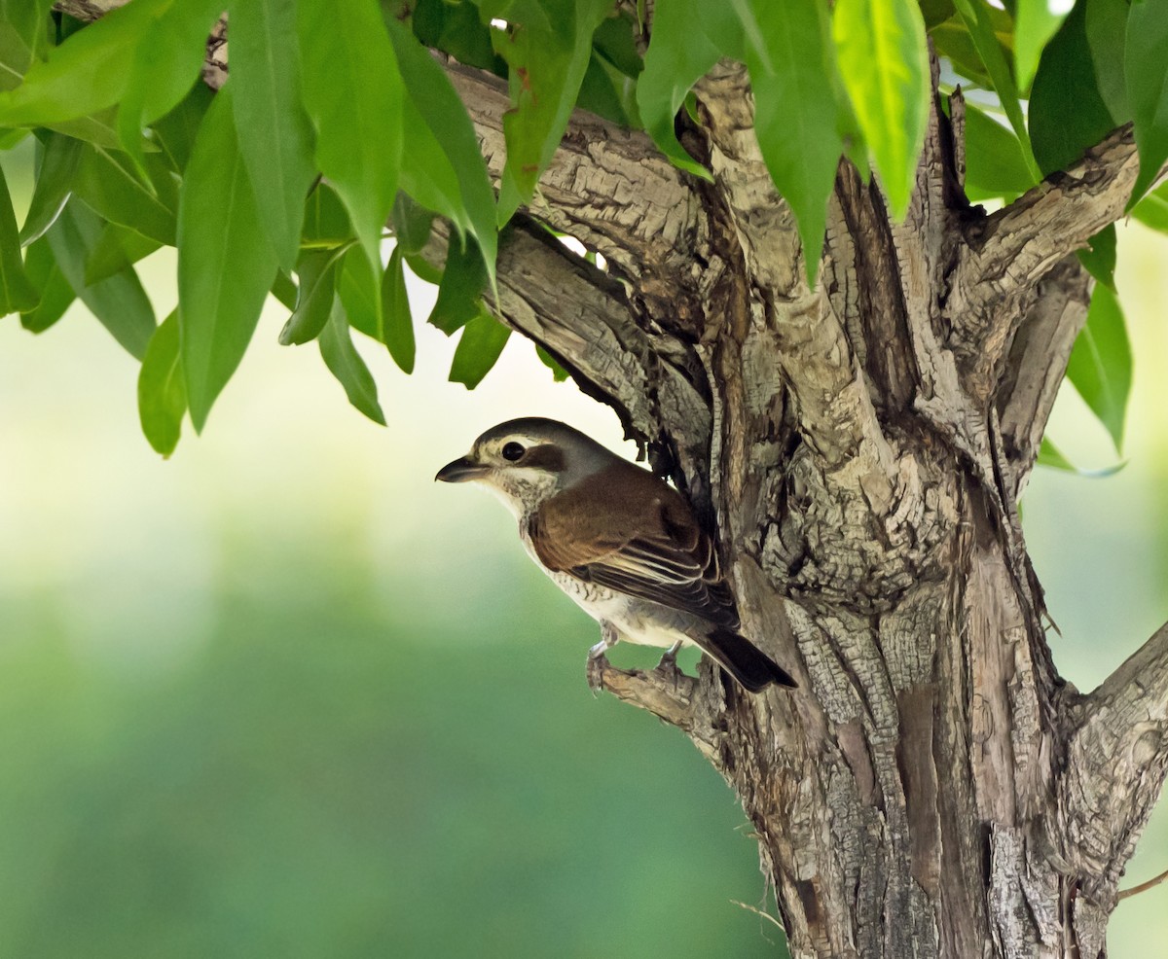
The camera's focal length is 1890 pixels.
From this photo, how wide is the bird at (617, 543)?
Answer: 2.2 inches
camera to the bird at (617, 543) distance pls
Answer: 27.3 inches
